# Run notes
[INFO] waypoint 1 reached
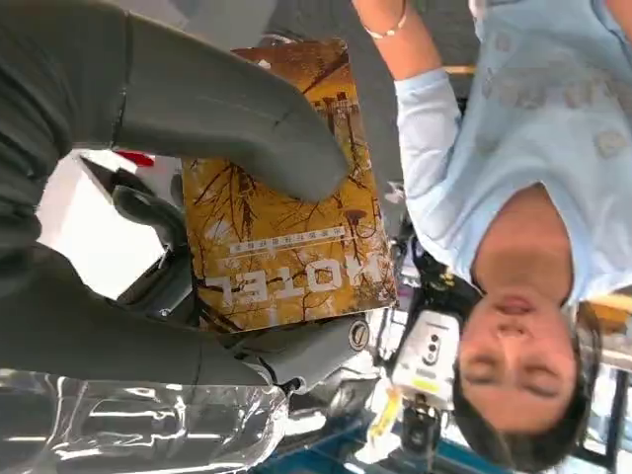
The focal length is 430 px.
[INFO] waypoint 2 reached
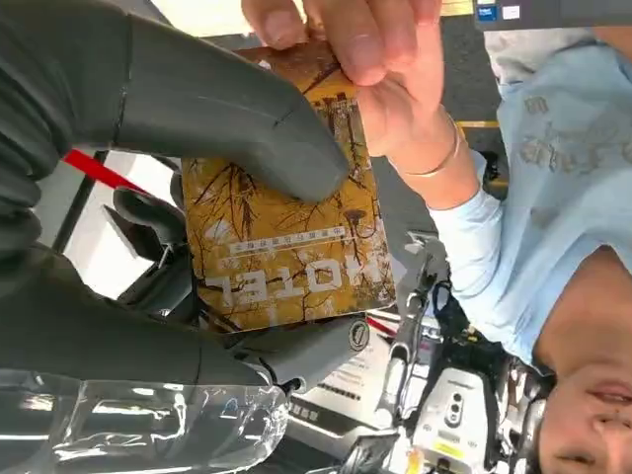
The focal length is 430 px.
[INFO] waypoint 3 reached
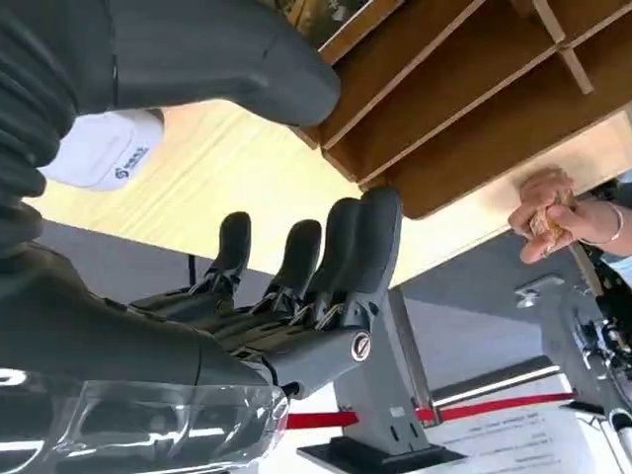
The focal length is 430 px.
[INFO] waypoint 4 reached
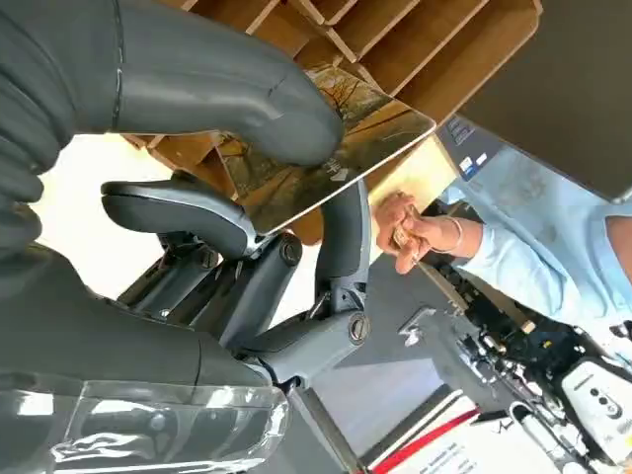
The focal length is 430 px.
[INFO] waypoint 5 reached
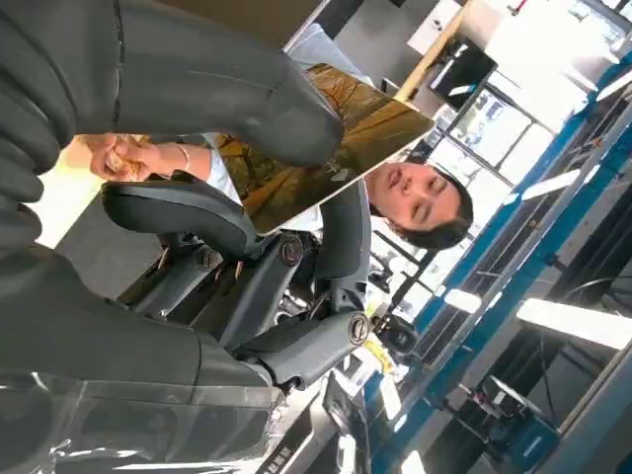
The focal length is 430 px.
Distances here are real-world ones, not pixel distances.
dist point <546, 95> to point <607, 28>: 956 millimeters.
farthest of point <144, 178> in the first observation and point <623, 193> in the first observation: Point <144, 178> in the first observation.
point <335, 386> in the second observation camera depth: 7124 millimeters.
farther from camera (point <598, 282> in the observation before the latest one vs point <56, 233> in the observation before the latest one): Point <598, 282> in the observation before the latest one.
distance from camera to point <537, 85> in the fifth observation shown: 4650 millimeters.
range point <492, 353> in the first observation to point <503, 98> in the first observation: 413 millimeters.
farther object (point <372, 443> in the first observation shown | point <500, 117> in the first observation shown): Point <372, 443> in the first observation shown.
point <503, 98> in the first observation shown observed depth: 687 millimeters.
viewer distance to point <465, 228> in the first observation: 670 millimeters.
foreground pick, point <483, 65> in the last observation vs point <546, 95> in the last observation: Point <483, 65> in the last observation.
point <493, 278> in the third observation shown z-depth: 3045 millimeters.
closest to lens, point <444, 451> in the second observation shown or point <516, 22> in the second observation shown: Point <516, 22> in the second observation shown.
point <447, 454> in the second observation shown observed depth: 1609 millimeters.
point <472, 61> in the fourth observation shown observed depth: 247 millimeters.
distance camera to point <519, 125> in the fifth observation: 4703 millimeters.
